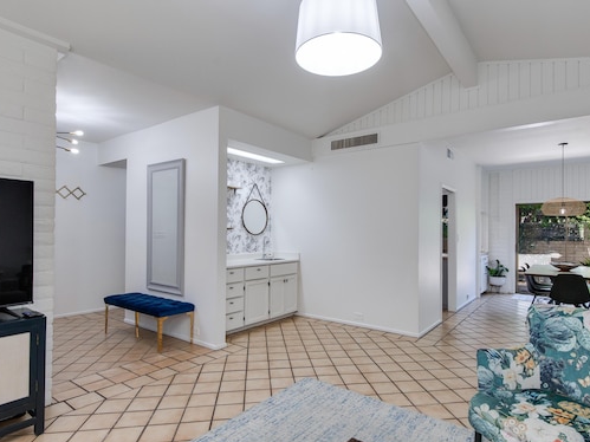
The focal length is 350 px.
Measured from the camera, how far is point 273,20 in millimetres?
3010

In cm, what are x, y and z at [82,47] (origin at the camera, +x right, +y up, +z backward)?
(-166, 136, -298)

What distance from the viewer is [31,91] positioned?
2.72m

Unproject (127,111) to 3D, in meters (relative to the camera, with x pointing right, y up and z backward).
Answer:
(-1.87, 1.23, -4.20)

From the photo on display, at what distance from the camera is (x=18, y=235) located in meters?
2.48

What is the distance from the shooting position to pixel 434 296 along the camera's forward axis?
184 inches

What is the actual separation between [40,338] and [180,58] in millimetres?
2433

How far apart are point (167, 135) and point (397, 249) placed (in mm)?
3208

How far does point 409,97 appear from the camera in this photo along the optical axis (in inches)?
174

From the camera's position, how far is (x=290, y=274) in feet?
17.2

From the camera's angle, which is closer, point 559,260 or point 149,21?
point 149,21

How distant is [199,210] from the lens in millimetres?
4081

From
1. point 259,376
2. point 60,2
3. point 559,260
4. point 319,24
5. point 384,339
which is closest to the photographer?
point 319,24

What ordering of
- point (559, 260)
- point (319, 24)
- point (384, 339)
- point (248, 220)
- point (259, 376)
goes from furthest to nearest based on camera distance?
point (559, 260), point (248, 220), point (384, 339), point (259, 376), point (319, 24)

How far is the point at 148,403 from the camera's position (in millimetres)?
2704

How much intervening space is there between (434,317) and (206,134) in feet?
12.2

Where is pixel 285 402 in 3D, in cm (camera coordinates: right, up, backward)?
(-6, -137, -262)

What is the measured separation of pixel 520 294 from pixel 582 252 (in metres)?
1.53

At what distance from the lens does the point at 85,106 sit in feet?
13.4

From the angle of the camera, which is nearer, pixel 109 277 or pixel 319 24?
pixel 319 24

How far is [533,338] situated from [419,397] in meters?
1.06

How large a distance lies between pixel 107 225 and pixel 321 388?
15.2 ft

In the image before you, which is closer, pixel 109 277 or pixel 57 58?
pixel 57 58
